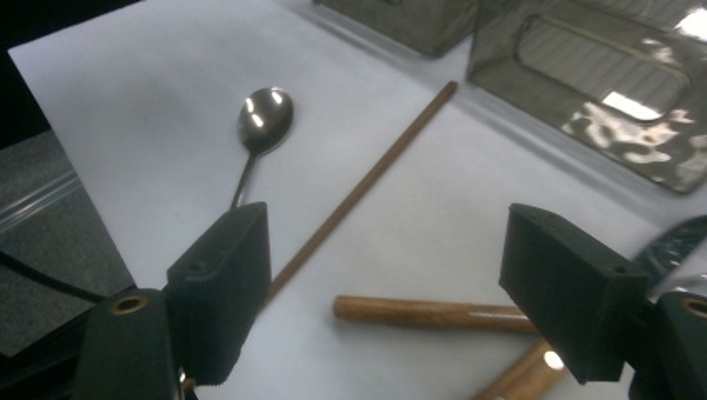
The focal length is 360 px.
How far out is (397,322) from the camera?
6.24 inches

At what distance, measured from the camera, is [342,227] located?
0.649ft

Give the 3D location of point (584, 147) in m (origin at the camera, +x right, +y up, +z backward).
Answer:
(0.140, 0.032, -0.218)

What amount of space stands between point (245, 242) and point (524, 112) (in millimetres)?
218

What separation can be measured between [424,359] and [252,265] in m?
0.105

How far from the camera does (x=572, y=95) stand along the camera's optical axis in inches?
8.00

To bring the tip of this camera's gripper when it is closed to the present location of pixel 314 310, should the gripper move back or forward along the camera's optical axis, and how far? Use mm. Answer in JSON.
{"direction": "forward", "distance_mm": 60}

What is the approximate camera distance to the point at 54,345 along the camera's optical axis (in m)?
0.286

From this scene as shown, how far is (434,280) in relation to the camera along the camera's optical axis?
177 mm

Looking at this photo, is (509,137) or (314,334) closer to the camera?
(314,334)

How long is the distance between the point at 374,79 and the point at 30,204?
1.263 metres

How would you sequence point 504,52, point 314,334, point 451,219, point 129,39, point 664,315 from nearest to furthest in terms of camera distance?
point 664,315 < point 314,334 < point 451,219 < point 504,52 < point 129,39

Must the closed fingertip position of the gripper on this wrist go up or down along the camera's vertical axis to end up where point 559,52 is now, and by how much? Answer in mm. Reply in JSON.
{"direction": "up", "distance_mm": 86}

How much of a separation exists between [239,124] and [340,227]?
10.2cm

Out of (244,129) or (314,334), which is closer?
(314,334)

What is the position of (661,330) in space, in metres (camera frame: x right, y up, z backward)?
(0.052, -0.022, -0.061)

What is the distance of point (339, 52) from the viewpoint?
0.951ft

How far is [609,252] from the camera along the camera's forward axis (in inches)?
2.89

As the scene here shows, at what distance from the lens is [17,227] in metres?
1.026

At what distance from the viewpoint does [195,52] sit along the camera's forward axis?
0.992 feet

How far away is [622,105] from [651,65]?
0.024 metres

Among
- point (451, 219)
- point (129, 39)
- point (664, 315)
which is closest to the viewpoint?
point (664, 315)

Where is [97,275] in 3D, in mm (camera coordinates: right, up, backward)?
(-659, -196, -928)

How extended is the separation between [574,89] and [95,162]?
297 mm

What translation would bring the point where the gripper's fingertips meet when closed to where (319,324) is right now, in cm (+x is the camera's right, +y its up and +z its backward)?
(-2.5, -5.1, -5.6)

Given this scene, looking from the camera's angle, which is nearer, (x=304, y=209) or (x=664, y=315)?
(x=664, y=315)

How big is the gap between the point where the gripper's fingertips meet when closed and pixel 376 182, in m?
0.103
